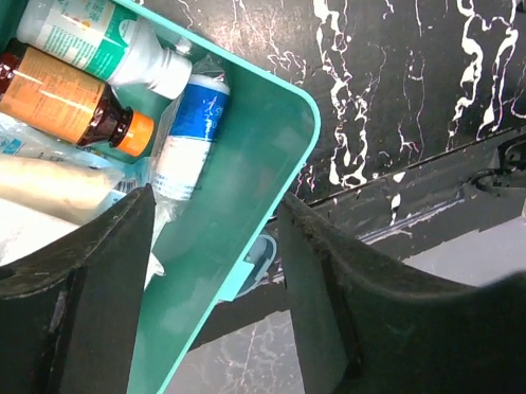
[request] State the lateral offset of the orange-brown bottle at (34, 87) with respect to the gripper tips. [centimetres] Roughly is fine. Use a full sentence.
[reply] Seen from the wrist camera, the orange-brown bottle at (34, 87) is offset from the fingertips by 10 centimeters left.
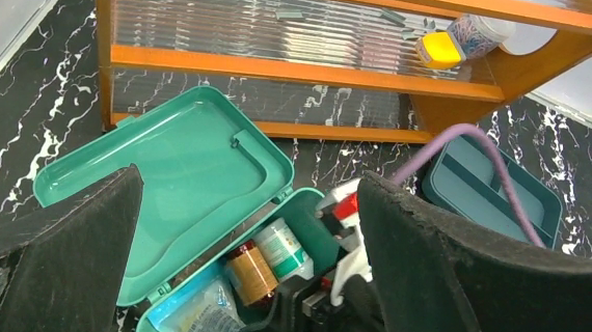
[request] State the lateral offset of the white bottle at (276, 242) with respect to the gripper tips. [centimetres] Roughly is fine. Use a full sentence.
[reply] Seen from the wrist camera, the white bottle at (276, 242) is offset from the fingertips by 3 centimeters right.
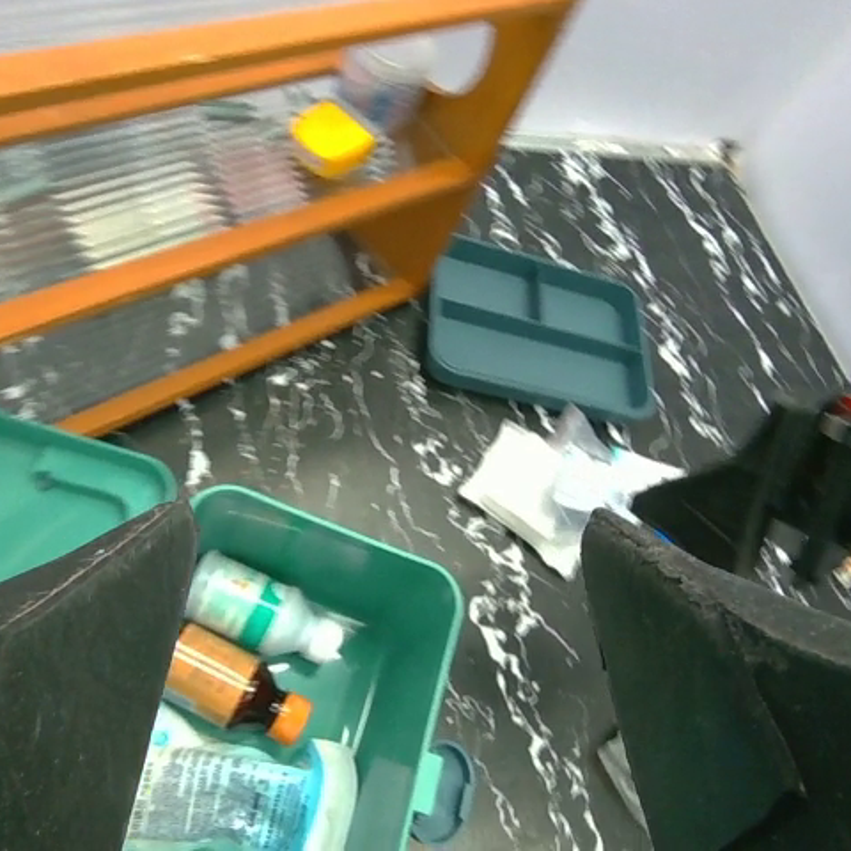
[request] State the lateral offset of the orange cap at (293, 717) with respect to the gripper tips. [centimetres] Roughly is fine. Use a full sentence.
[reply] Seen from the wrist camera, the orange cap at (293, 717) is offset from the fingertips by 6 centimeters left.
